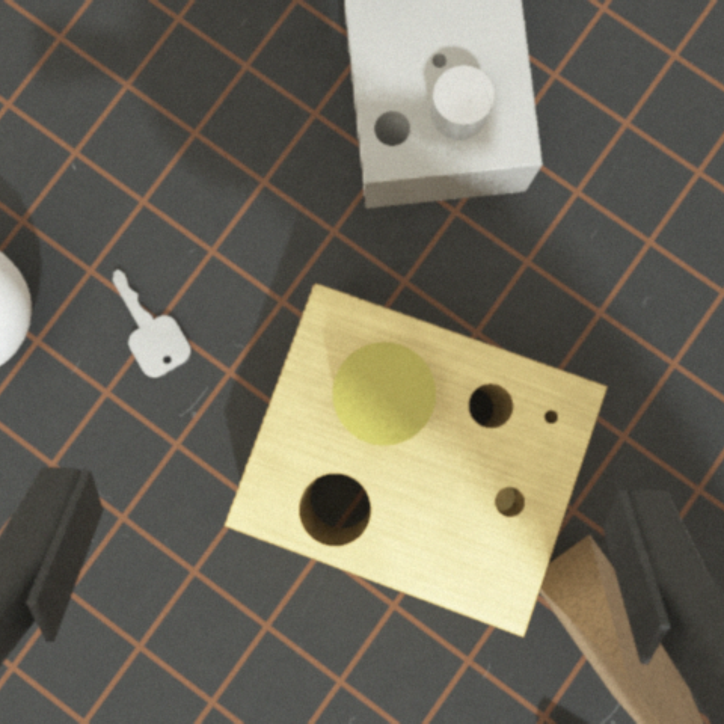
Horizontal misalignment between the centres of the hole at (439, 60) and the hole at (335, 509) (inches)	7.0
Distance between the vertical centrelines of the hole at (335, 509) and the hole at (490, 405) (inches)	2.7
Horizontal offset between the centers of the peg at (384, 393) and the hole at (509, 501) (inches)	2.3
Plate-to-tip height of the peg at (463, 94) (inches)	0.6
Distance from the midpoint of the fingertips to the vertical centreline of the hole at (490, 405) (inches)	2.0
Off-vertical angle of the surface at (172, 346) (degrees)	90
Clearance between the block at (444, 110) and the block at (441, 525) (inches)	1.8
